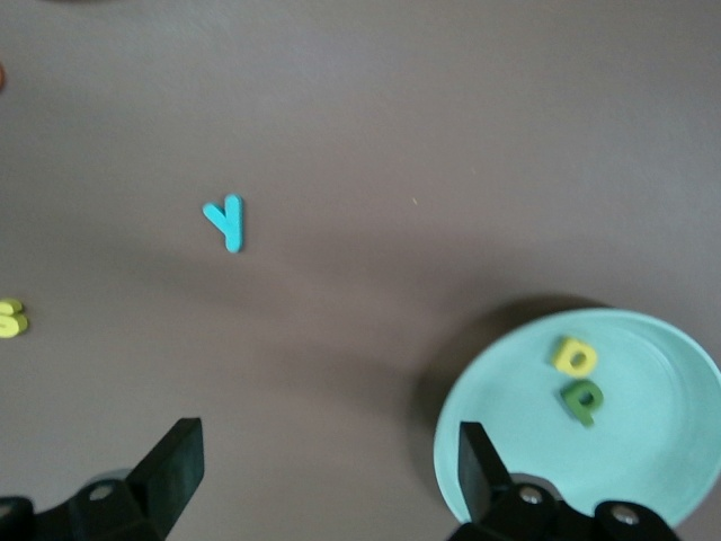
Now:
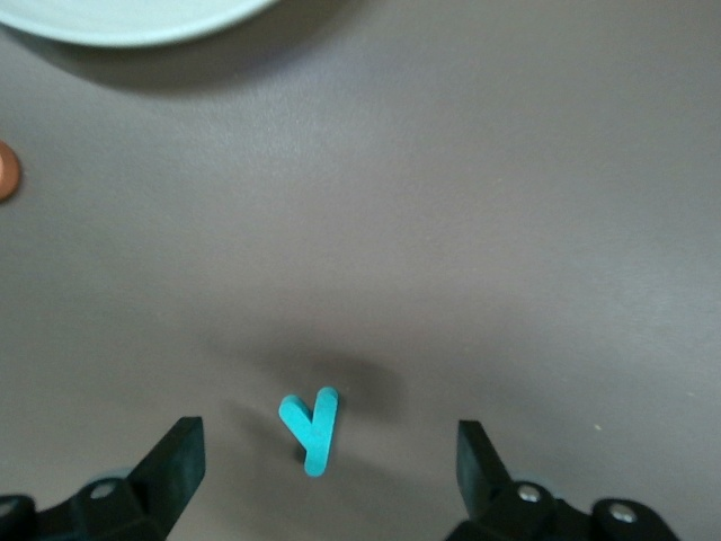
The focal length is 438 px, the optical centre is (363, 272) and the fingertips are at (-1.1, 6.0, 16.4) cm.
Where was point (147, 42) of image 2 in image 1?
out of view
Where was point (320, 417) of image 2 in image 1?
[230, 212]
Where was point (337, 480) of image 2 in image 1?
[252, 256]
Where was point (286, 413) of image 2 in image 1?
[208, 212]
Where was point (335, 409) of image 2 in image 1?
[239, 207]
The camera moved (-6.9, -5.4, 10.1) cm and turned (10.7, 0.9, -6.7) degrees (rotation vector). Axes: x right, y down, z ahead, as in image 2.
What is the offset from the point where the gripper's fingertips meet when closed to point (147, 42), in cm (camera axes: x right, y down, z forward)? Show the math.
In image 1: out of view, so can't triangulate
Estimated depth: about 15.0 cm
Right of the camera: about -7.5 cm
Down from the camera: about -8.0 cm
Offset = (right, down, depth) - fingertips = (-7.5, -8.0, 15.0) - (-1.1, 6.0, 16.4) = (-6.4, -14.0, -1.4) cm
Between the fingers? no
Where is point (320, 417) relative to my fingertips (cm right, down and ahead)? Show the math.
In image 1: (230, 212)
Lens distortion: small
Corrected for the turn = (230, 212) rotated by (-10.7, -0.9, 6.7) degrees = (227, 279)
Shift in y = 279 - 417 = -138 px
Pixels from centre = 279 - 272 = 7 px
Depth = (focal length * move down - pixels from centre * move ahead) / shift = (438 * (-5.4) - 7 * 10.1) / (-138) = (-2365.2 - 70.7) / (-138) = -2435.9 / (-138) = 17.7 cm
Right of the camera = (x - centre x) * depth / focal length = (320 - 363) * 17.7 / 438 = -1.7 cm
Down from the camera = (y - centre y) * depth / focal length = (417 - 272) * 17.7 / 438 = 5.9 cm
Offset = (right, down, depth) - fingertips = (-1.7, 5.9, 17.7) - (-1.1, 6.0, 16.4) = (-0.6, -0.1, 1.3) cm
Between the fingers? maybe
